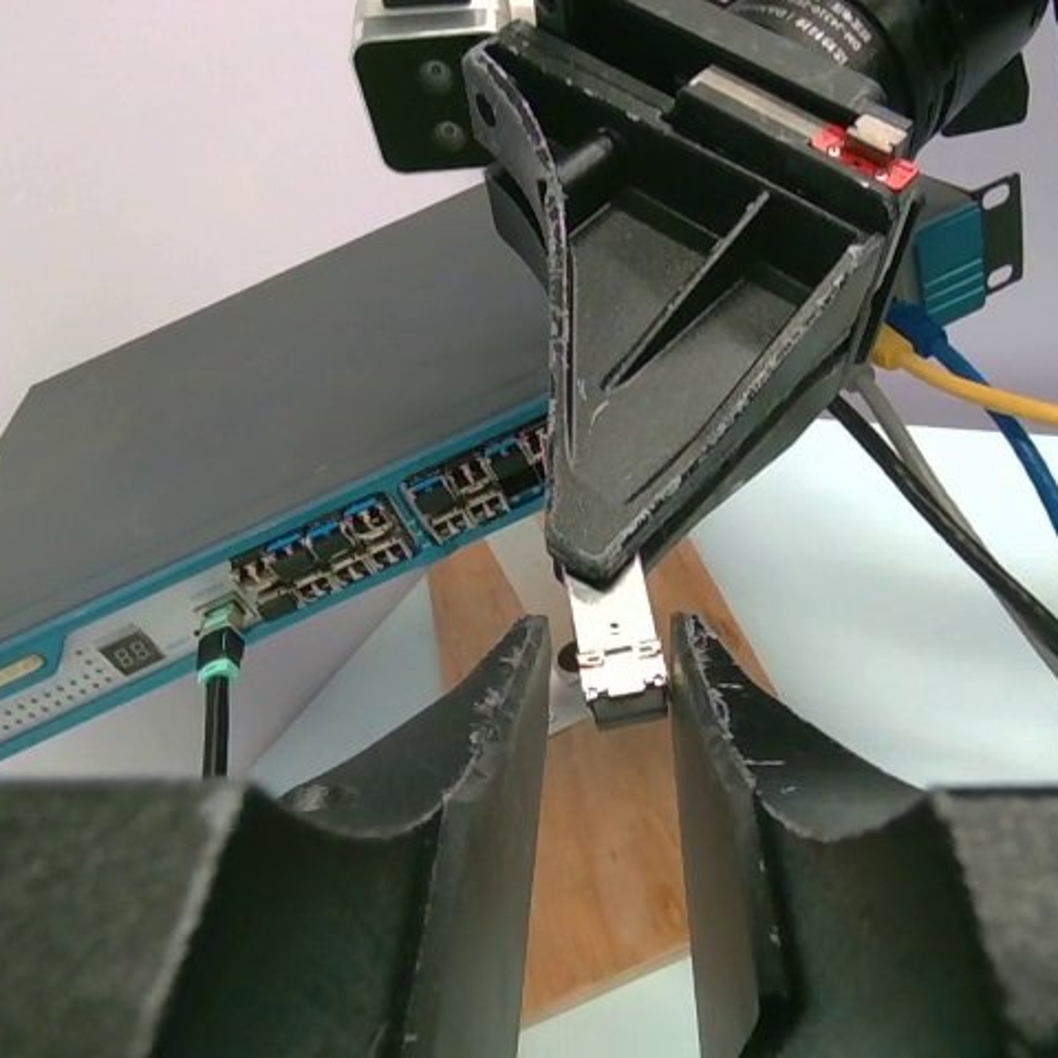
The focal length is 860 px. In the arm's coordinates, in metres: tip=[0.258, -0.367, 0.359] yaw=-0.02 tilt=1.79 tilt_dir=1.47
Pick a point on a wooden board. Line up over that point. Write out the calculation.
Wooden board: pixel (607, 887)
Spot straight below the gripper: (607, 638)
Gap right in the picture ≈ -0.117 m
Gap up in the picture ≈ 0.156 m, ignoring height (the point only appears below the landing spot because of the viewpoint)
Picture right, in the arm's axes = (cos(yaw), sin(yaw)) = (cos(-0.02), sin(-0.02)) = (1.000, -0.020)
Picture up, in the arm's axes = (-sin(yaw), cos(yaw)) = (0.020, 1.000)
Move = gap right · picture right + gap up · picture up = -0.117 · (1.000, -0.020) + 0.156 · (0.020, 1.000) = (-0.114, 0.158) m
Goal = tip + move = (0.258, -0.367) + (-0.114, 0.158) = (0.144, -0.209) m
Distance to move = √((-0.114)² + 0.158²) = 0.195 m
Lined up before the move (within 0.02 m)? 0.195 ≥ 0.02, so no
